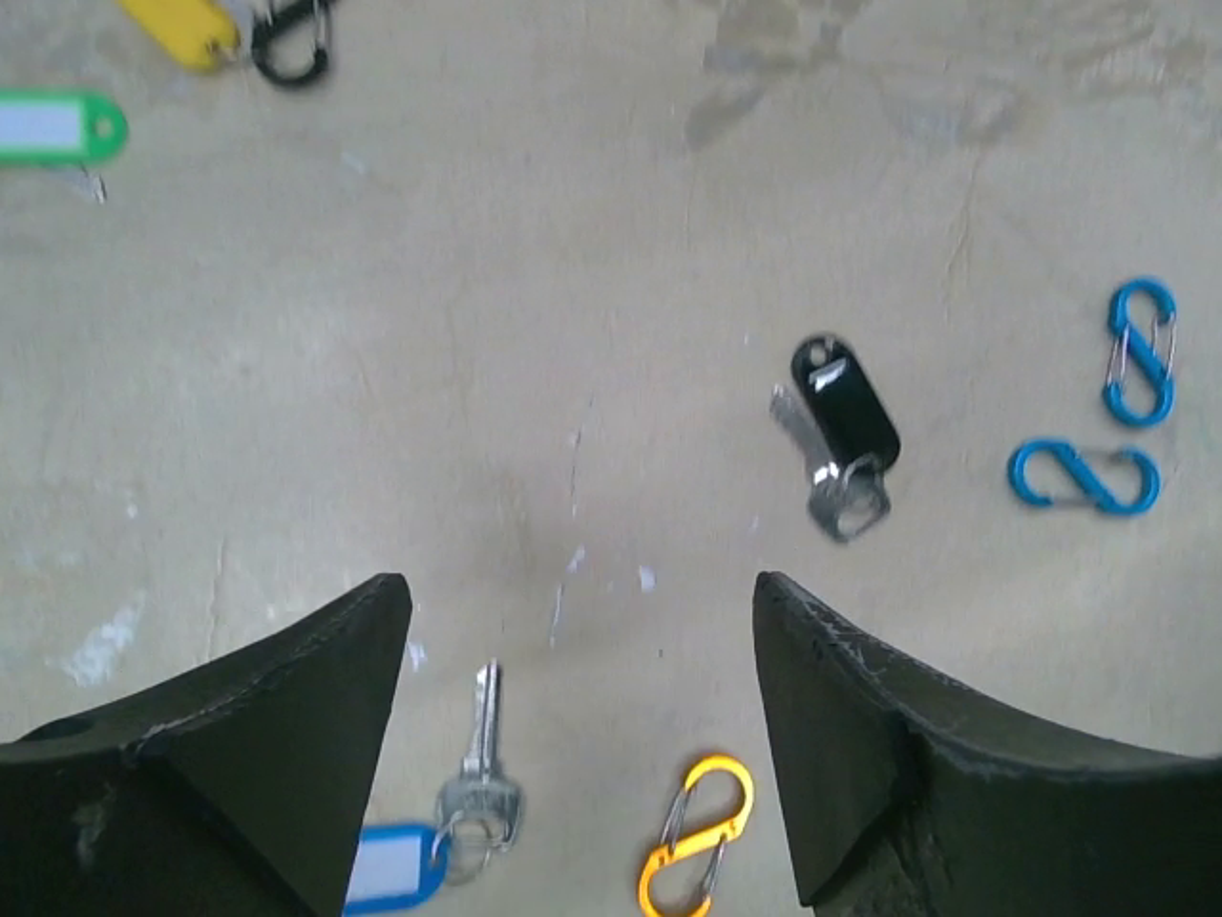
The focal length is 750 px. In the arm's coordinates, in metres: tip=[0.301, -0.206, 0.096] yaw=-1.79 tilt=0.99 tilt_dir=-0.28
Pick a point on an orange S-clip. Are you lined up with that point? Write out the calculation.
Orange S-clip: at (673, 849)
Going straight down, the gripper lands at: (566, 587)
Error right in the image ≈ 0.032 m
Error up in the image ≈ -0.076 m
Image right, in the arm's axes = (cos(yaw), sin(yaw)) = (cos(-1.79), sin(-1.79)) = (-0.217, -0.976)
Image up, in the arm's axes = (-sin(yaw), cos(yaw)) = (0.976, -0.217)
Move = error right · image right + error up · image up = 0.032 · (-0.217, -0.976) + (-0.076) · (0.976, -0.217) = (-0.081, -0.015) m
Goal = tip + move = (0.301, -0.206) + (-0.081, -0.015) = (0.220, -0.221) m
Distance to move = √((-0.081)² + (-0.015)²) = 0.082 m
Lined up (within 0.02 m)? 0.082 ≥ 0.02, so no
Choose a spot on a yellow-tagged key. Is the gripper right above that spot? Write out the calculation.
Yellow-tagged key: at (193, 29)
Going straight down, the gripper lands at: (566, 587)
Error right in the image ≈ -0.116 m
Error up in the image ≈ 0.167 m
Image right, in the arm's axes = (cos(yaw), sin(yaw)) = (cos(-1.79), sin(-1.79)) = (-0.217, -0.976)
Image up, in the arm's axes = (-sin(yaw), cos(yaw)) = (0.976, -0.217)
Move = error right · image right + error up · image up = -0.116 · (-0.217, -0.976) + 0.167 · (0.976, -0.217) = (0.188, 0.077) m
Goal = tip + move = (0.301, -0.206) + (0.188, 0.077) = (0.489, -0.129) m
Distance to move = √(0.188² + 0.077²) = 0.203 m
Lined up (within 0.02 m)? 0.203 ≥ 0.02, so no
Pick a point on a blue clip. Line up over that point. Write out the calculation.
Blue clip: at (1131, 342)
Going straight down, the gripper lands at: (566, 587)
Error right in the image ≈ 0.190 m
Error up in the image ≈ 0.081 m
Image right, in the arm's axes = (cos(yaw), sin(yaw)) = (cos(-1.79), sin(-1.79)) = (-0.217, -0.976)
Image up, in the arm's axes = (-sin(yaw), cos(yaw)) = (0.976, -0.217)
Move = error right · image right + error up · image up = 0.190 · (-0.217, -0.976) + 0.081 · (0.976, -0.217) = (0.038, -0.203) m
Goal = tip + move = (0.301, -0.206) + (0.038, -0.203) = (0.339, -0.409) m
Distance to move = √(0.038² + (-0.203)²) = 0.207 m
Already lined up (within 0.02 m)? 0.207 ≥ 0.02, so no
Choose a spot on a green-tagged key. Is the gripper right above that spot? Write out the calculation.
Green-tagged key: at (48, 125)
Going straight down, the gripper lands at: (566, 587)
Error right in the image ≈ -0.155 m
Error up in the image ≈ 0.135 m
Image right, in the arm's axes = (cos(yaw), sin(yaw)) = (cos(-1.79), sin(-1.79)) = (-0.217, -0.976)
Image up, in the arm's axes = (-sin(yaw), cos(yaw)) = (0.976, -0.217)
Move = error right · image right + error up · image up = -0.155 · (-0.217, -0.976) + 0.135 · (0.976, -0.217) = (0.165, 0.122) m
Goal = tip + move = (0.301, -0.206) + (0.165, 0.122) = (0.466, -0.084) m
Distance to move = √(0.165² + 0.122²) = 0.205 m
Lined up (within 0.02 m)? 0.205 ≥ 0.02, so no
